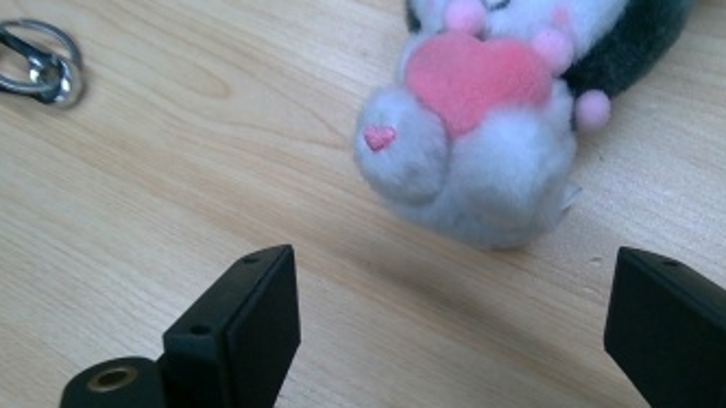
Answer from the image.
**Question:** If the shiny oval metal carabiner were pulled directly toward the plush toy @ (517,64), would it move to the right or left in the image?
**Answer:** right

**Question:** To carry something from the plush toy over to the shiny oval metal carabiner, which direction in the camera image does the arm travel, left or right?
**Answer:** left

